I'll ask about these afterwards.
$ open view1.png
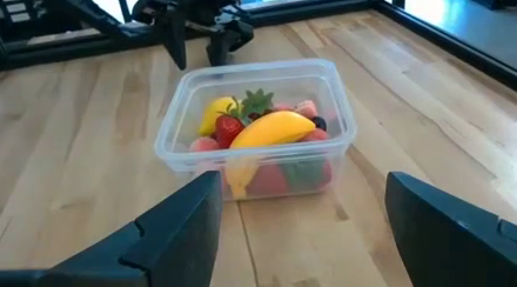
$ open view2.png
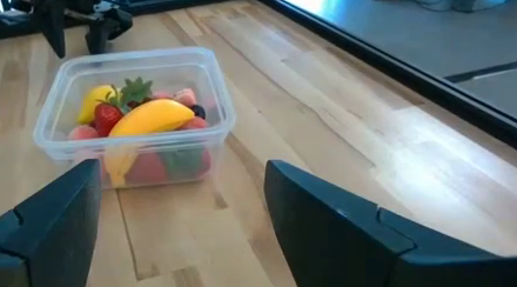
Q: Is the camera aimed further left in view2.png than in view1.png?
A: no
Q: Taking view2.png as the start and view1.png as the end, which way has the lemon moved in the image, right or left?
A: right
